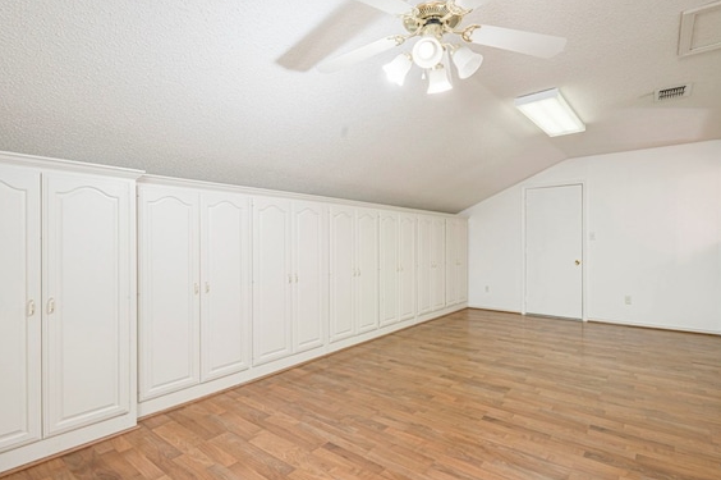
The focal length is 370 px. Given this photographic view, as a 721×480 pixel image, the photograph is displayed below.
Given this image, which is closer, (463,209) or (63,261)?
(63,261)

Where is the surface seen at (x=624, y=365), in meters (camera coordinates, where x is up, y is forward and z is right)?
(-1.30, 3.76, 2.74)

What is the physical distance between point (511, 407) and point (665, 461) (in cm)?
95

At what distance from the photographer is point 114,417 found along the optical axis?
2.61 metres

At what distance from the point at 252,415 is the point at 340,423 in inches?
27.5

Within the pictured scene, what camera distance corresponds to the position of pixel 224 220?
131 inches

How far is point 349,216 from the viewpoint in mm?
4643

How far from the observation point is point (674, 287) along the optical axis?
16.7ft

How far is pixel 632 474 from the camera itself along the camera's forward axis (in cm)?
202

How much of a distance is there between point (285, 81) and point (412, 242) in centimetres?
367

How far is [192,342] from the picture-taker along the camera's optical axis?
123 inches

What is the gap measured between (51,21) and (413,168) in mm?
3411

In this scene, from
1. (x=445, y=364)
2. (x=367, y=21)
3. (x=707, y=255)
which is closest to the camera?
(x=367, y=21)

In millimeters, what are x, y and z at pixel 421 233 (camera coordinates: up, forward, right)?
(104, 5891, 980)

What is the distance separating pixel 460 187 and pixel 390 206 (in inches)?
49.3

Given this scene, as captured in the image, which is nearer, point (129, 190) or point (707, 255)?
point (129, 190)

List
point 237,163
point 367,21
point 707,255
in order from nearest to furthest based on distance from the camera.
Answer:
point 367,21, point 237,163, point 707,255

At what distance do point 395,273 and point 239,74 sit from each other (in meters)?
3.67

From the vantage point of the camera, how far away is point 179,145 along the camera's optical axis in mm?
2756

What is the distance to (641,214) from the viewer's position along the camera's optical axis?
535 cm

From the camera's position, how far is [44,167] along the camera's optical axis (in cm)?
231

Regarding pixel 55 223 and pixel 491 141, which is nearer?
pixel 55 223

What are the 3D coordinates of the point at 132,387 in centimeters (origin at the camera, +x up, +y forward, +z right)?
(-105, 269, -162)
